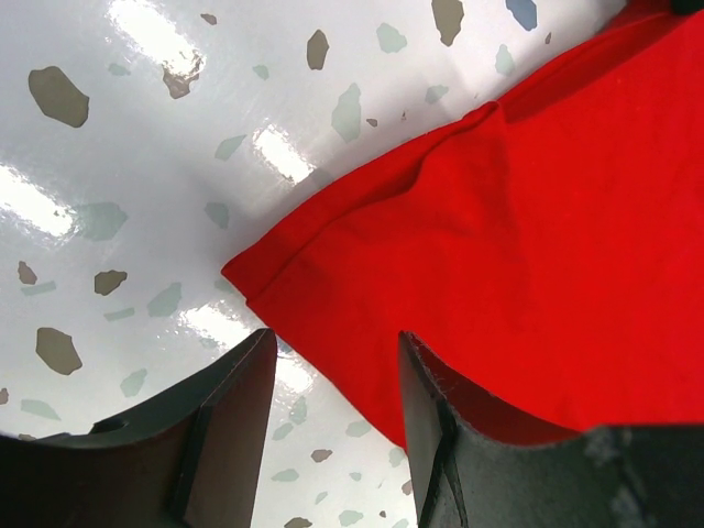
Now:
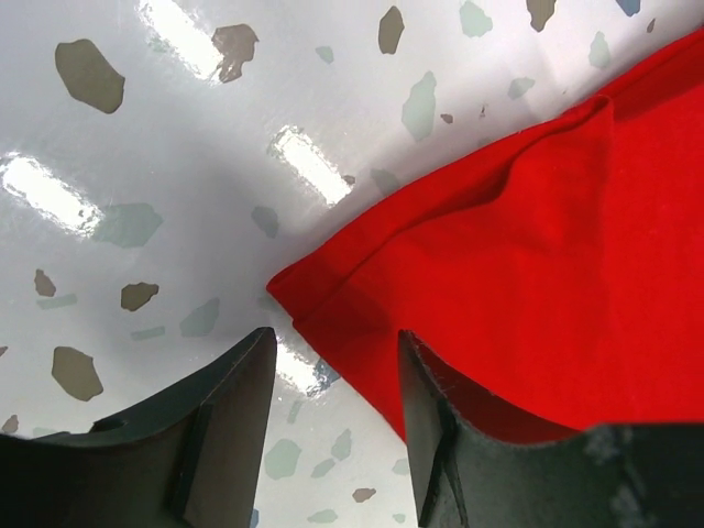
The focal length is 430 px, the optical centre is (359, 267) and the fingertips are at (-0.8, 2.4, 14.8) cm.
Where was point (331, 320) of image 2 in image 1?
[280, 298]
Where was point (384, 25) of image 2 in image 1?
[311, 46]
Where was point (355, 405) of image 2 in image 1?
[308, 374]
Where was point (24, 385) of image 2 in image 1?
[12, 362]
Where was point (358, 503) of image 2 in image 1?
[316, 463]
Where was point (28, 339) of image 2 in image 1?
[13, 321]
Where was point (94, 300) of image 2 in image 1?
[70, 287]
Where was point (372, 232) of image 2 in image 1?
[310, 221]
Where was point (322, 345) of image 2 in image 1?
[273, 321]
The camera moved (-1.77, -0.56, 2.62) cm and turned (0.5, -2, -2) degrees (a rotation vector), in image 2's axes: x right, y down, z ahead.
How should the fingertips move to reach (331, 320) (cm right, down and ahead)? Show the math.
In image 1: (280, 298)
Lens distortion: small
Corrected for the turn = (280, 298) rotated by (-0.5, 2, 2) degrees = (294, 299)
Shift in x = 294 - 331 = -37 px
Pixels from centre = 294 - 359 = -65 px
Depth = (focal length * move right - pixels from centre * move ahead) / shift = (430 * (-1.77) - (-65) * 2.62) / (-37) = (-761.1 - (-170.3)) / (-37) = -590.8 / (-37) = 16.0 cm
Right of the camera = (x - centre x) * depth / focal length = (331 - 359) * 16.0 / 430 = -1.0 cm
Down from the camera = (y - centre y) * depth / focal length = (320 - 267) * 16.0 / 430 = 2.0 cm
Offset = (right, down, depth) - fingertips = (-1.0, 2.0, 16.0) - (-0.8, 2.4, 14.8) = (-0.2, -0.4, 1.2) cm
Would the fingertips close on that exact spot? maybe
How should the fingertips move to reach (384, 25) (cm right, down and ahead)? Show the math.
In image 1: (311, 46)
Lens distortion: small
Corrected for the turn = (311, 46) rotated by (-0.5, 2, 2) degrees = (334, 50)
Shift in x = 334 - 384 = -50 px
Pixels from centre = 334 - 359 = -25 px
Depth = (focal length * move right - pixels from centre * move ahead) / shift = (430 * (-1.77) - (-25) * 2.62) / (-50) = (-761.1 - (-65.5)) / (-50) = -695.6 / (-50) = 13.9 cm
Right of the camera = (x - centre x) * depth / focal length = (384 - 359) * 13.9 / 430 = 0.8 cm
Down from the camera = (y - centre y) * depth / focal length = (25 - 267) * 13.9 / 430 = -7.8 cm
Offset = (right, down, depth) - fingertips = (0.8, -7.8, 13.9) - (-0.8, 2.4, 14.8) = (1.6, -10.2, -0.9) cm
Would the fingertips close on that exact spot? no
